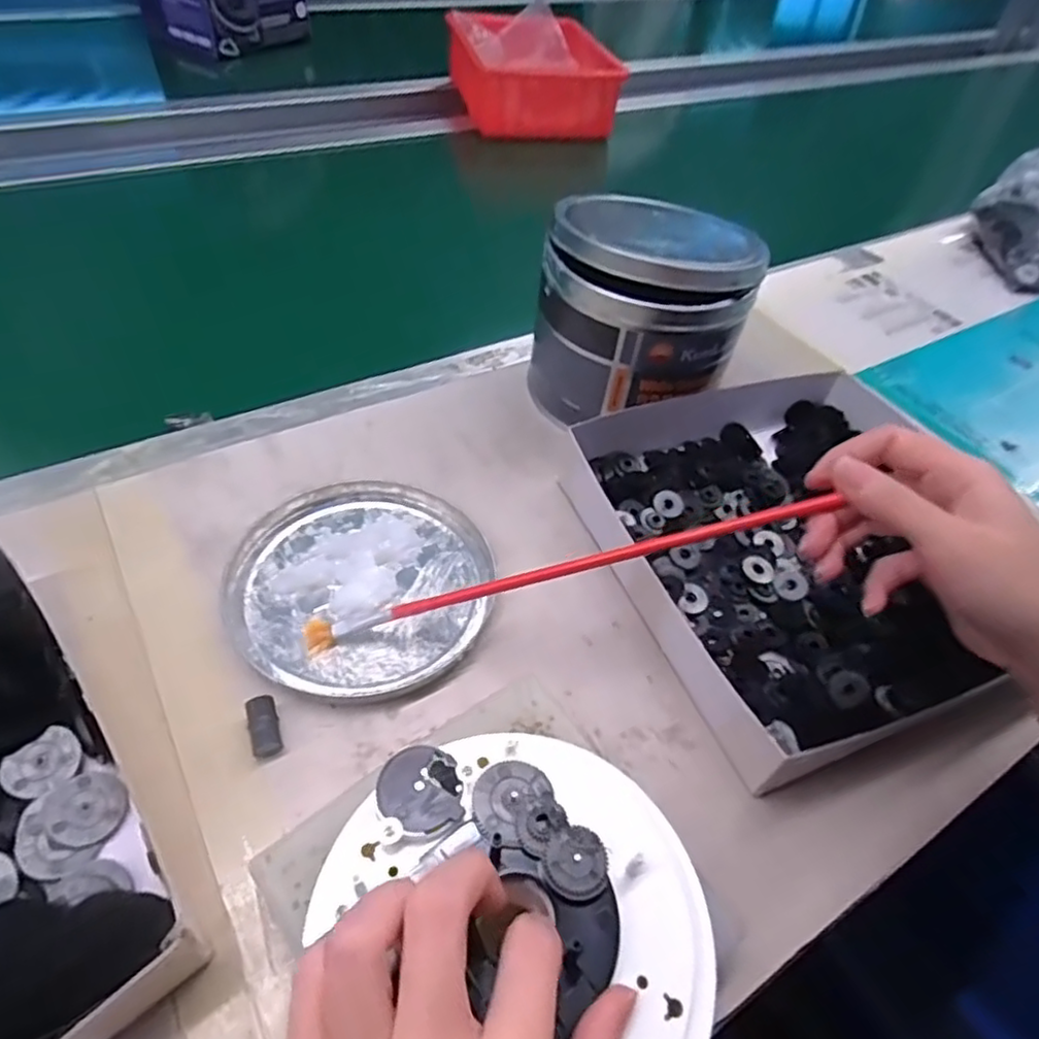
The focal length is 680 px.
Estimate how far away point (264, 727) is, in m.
0.279
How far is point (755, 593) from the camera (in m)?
0.357
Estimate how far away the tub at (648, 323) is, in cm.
42.4
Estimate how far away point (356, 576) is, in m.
0.335
